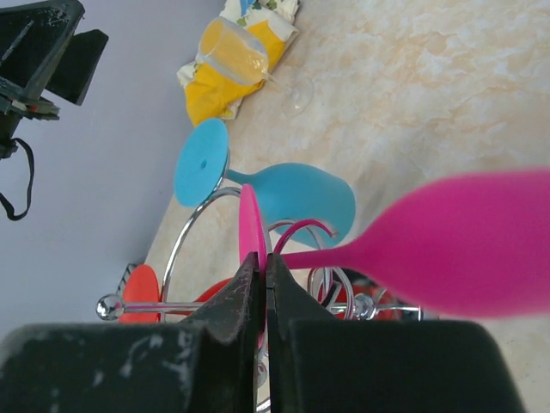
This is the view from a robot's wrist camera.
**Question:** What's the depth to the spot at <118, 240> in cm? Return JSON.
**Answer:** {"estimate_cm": 84.0}

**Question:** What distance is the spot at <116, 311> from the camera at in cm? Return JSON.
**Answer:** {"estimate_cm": 17.1}

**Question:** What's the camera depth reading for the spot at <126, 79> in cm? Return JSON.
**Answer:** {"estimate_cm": 70.5}

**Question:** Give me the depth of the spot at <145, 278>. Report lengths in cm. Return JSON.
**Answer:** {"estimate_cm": 28.8}

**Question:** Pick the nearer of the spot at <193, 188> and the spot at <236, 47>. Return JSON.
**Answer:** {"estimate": "spot at <193, 188>"}

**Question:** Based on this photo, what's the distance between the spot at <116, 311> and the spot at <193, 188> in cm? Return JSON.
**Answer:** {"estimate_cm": 12.1}

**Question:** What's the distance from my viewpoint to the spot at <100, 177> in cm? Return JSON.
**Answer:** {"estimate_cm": 75.3}

